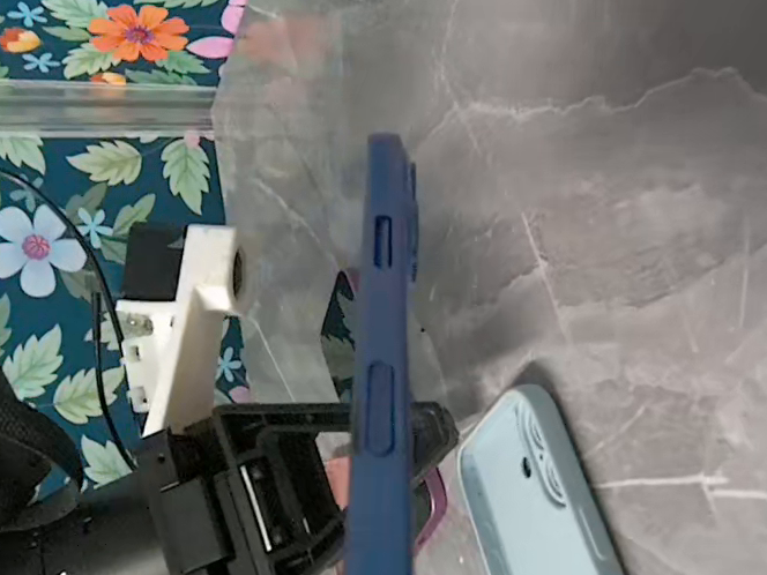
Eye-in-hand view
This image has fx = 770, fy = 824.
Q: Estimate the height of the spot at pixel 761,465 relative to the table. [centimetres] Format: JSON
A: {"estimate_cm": 0.0}
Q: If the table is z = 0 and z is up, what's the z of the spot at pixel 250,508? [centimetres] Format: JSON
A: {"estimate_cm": 11.2}
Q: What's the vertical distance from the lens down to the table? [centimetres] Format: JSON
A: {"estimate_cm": 16.6}
